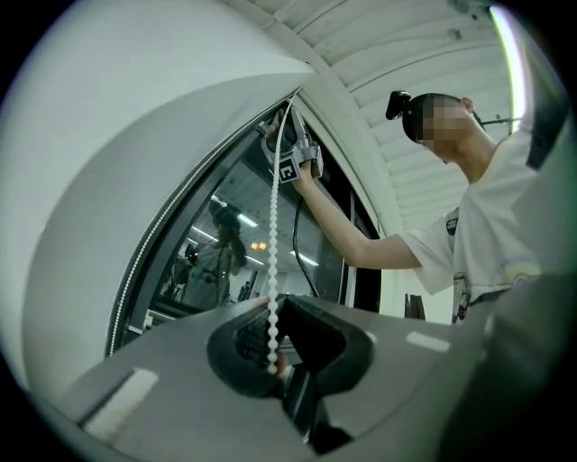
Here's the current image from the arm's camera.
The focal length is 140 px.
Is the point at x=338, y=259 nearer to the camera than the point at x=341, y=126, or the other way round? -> point at x=338, y=259
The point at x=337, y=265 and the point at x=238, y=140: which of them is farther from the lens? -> point at x=337, y=265
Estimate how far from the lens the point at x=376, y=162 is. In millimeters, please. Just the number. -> 1098
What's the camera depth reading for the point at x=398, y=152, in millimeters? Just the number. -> 1079
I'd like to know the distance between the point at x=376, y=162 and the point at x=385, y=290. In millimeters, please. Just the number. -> 1360
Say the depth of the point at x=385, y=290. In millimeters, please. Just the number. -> 1263
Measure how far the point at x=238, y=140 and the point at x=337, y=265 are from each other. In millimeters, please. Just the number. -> 739
